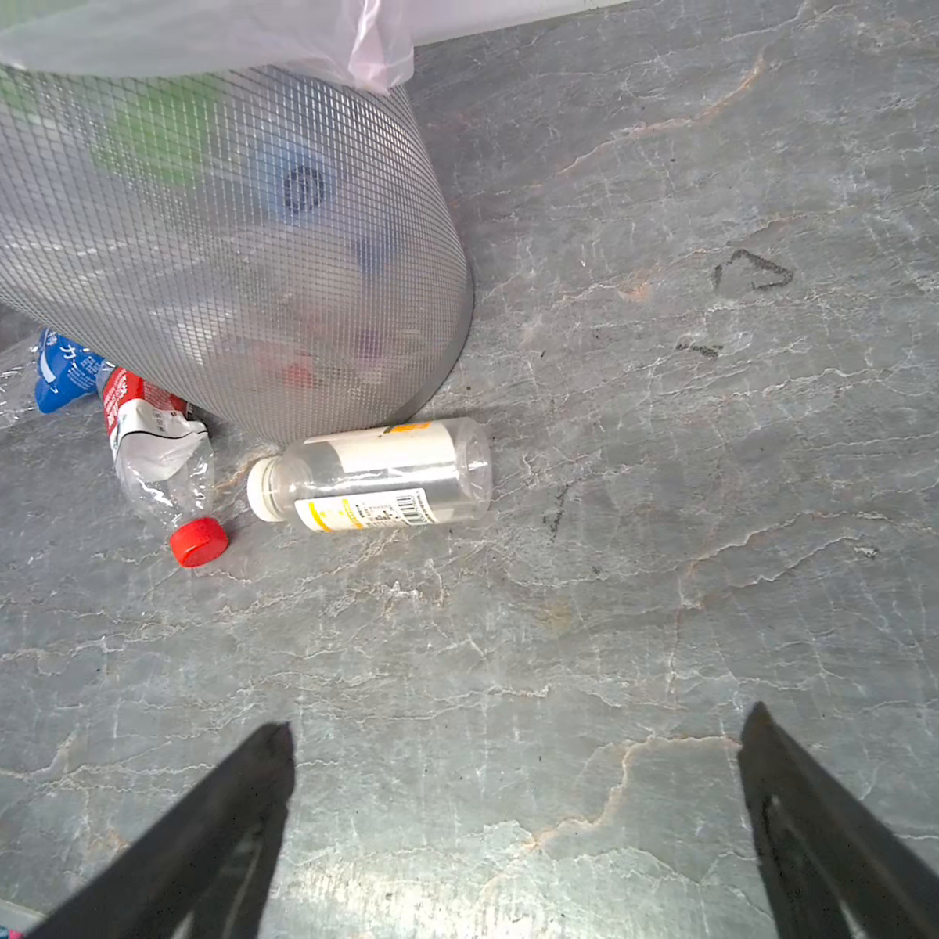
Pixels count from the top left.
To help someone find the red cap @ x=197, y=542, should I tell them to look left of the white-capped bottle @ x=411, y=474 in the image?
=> yes
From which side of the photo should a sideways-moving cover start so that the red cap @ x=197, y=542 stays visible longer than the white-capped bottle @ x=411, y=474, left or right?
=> right
